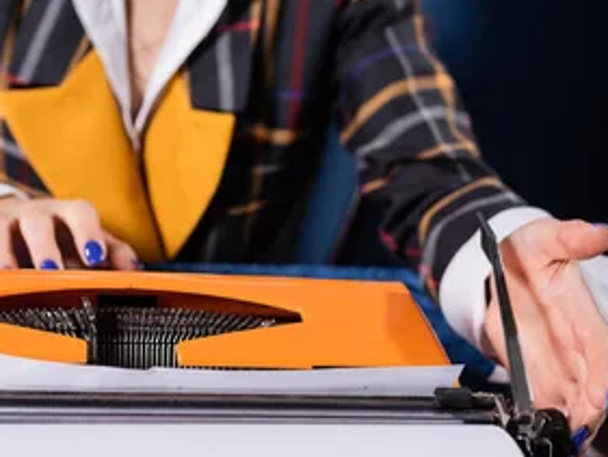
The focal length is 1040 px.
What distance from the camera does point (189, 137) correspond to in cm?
122

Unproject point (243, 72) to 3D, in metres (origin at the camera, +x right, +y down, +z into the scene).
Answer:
(-0.07, -0.18, 1.23)

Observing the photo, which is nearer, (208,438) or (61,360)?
(208,438)

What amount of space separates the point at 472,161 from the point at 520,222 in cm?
23

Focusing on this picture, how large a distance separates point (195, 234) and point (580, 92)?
0.71m

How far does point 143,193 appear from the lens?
124 centimetres

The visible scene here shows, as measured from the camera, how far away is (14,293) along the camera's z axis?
71 cm

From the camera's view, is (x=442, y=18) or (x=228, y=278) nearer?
(x=228, y=278)

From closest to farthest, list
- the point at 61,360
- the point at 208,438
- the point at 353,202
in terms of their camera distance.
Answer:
the point at 208,438, the point at 61,360, the point at 353,202

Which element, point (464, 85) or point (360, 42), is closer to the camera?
point (360, 42)

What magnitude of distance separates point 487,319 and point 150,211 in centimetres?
51

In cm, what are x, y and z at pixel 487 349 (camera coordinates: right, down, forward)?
(15, 10, 87)

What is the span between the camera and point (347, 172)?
1.65m

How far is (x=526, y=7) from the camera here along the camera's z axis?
1621 mm

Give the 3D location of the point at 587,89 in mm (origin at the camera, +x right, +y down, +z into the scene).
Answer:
(453, -220, 1682)

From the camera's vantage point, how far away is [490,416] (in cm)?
56

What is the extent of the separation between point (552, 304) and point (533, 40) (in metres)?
0.96

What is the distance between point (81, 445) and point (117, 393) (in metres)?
0.07

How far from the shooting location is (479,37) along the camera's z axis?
1.64m

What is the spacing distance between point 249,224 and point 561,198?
0.63m

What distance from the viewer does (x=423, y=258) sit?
1.06 metres

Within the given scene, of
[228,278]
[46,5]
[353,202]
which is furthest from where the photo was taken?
[353,202]

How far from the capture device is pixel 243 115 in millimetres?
1278
